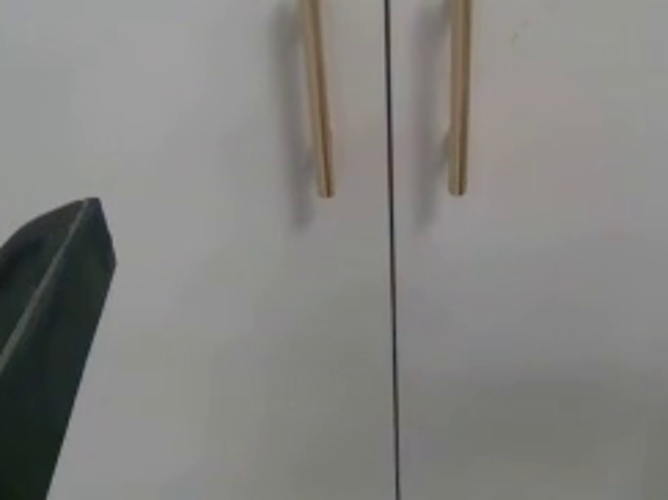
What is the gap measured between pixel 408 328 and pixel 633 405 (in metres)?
0.215

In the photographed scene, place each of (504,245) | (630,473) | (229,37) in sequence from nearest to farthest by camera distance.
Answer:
(229,37), (504,245), (630,473)

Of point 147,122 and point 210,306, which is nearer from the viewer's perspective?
point 147,122

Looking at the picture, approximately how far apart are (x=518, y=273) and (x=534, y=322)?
5.5 centimetres

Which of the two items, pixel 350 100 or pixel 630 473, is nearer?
pixel 350 100

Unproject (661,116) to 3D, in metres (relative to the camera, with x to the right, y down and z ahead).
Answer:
(0.207, -0.084, 0.550)

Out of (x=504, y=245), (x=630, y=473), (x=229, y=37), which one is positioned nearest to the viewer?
(x=229, y=37)

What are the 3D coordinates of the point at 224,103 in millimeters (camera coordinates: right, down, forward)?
(-67, -90, 552)

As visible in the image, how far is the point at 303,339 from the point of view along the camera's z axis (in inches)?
26.98

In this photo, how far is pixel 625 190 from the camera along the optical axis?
0.589 m

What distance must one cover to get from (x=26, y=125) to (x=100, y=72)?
0.064 metres

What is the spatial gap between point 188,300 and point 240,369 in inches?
3.24

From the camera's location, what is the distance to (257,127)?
56.3 cm

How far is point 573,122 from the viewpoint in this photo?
1.820 ft

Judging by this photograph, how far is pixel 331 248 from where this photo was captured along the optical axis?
62.6 cm

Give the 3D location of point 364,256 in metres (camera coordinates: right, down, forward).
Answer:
(0.022, 0.006, 0.631)

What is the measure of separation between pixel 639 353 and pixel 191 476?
0.406 meters

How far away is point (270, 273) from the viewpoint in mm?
642

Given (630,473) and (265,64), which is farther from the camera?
(630,473)

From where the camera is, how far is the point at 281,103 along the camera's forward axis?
55.1 centimetres

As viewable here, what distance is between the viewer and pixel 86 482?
808mm

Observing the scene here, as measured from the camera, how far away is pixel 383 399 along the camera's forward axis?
28.75 inches

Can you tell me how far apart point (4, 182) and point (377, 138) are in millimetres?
248
